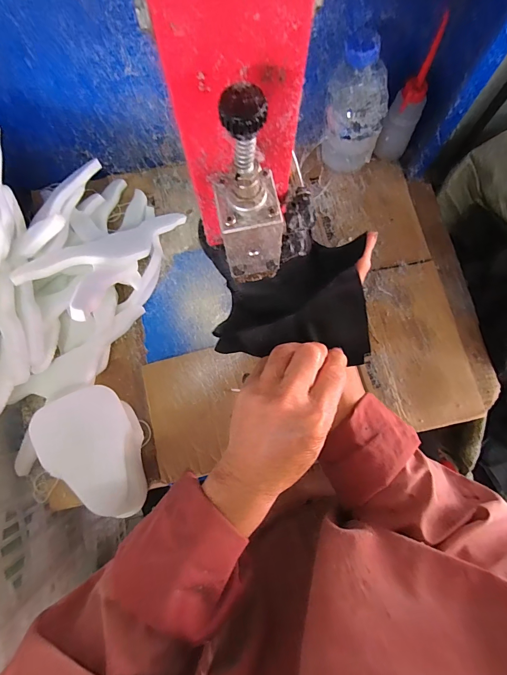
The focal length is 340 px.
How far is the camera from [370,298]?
50.6cm

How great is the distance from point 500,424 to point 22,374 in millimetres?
724

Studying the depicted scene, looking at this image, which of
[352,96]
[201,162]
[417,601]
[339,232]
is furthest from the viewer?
[339,232]

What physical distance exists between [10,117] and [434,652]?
0.666 metres

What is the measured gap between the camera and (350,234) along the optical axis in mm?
532

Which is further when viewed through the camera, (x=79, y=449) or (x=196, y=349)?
(x=196, y=349)

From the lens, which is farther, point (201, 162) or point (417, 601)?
point (417, 601)

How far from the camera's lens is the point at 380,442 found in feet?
1.052

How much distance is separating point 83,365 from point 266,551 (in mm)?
325

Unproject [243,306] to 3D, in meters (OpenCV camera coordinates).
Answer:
(-0.009, -0.029, 0.316)

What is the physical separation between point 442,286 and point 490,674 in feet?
1.475

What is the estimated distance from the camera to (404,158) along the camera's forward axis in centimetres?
55.8

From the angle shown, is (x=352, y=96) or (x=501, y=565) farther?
(x=352, y=96)

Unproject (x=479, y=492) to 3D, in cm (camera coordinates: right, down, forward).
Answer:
(23.0, 15.8, 34.8)

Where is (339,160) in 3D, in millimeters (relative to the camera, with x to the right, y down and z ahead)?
(134, -278, 535)

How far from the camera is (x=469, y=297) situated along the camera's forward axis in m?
0.518

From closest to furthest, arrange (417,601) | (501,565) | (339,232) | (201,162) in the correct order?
(201,162), (417,601), (501,565), (339,232)

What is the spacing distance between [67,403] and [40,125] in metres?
0.371

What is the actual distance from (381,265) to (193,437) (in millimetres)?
372

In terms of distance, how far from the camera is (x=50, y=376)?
440 millimetres

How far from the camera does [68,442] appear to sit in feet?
1.292

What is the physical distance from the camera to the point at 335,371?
0.892 feet

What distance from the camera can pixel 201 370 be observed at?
473 millimetres
